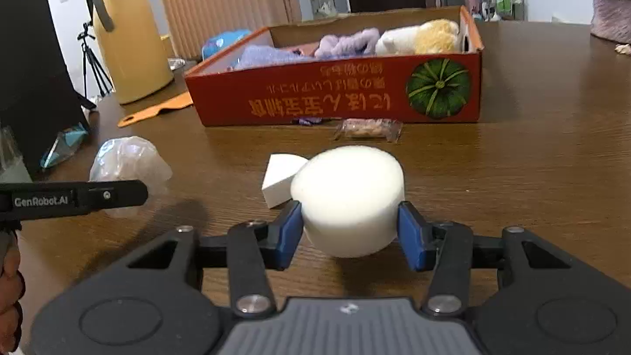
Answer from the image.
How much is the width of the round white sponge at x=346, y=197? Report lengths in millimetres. 45
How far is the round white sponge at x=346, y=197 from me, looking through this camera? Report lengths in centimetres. 13.0
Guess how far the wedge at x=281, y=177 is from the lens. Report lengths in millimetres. 232
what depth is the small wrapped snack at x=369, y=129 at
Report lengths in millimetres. 294
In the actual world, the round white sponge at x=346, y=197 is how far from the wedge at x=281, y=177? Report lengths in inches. 4.5
